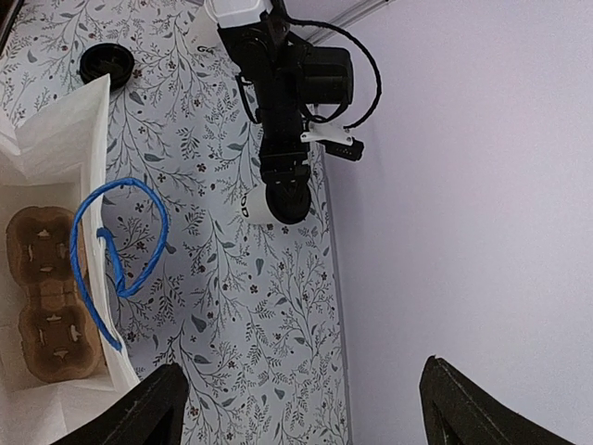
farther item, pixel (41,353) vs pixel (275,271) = pixel (275,271)
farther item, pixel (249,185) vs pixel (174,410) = pixel (249,185)
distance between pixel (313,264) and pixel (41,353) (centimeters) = 54.0
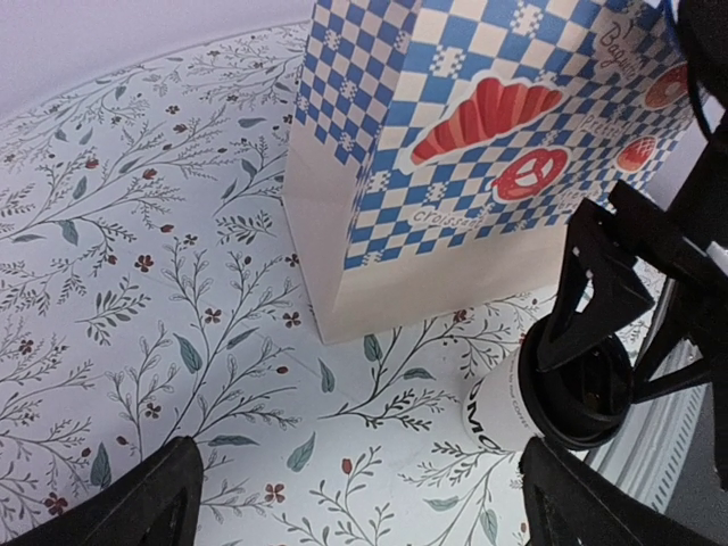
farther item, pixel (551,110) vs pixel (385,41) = pixel (551,110)
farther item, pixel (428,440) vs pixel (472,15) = pixel (428,440)
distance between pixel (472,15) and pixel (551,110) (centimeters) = 7.6
